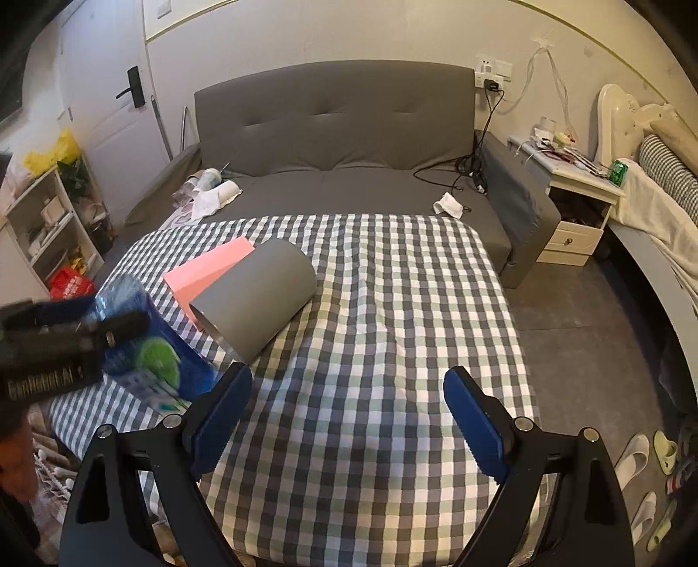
Of the surface at (190, 427) and the surface at (180, 400), the shallower in depth is the surface at (190, 427).
In the real scene, the surface at (347, 518) and the surface at (180, 400) are separated by 0.14 meters, point to point.
As far as I can tell, the surface at (347, 518) is 0.13 meters from the camera.
The surface at (418, 299) is at a depth of 0.26 meters.
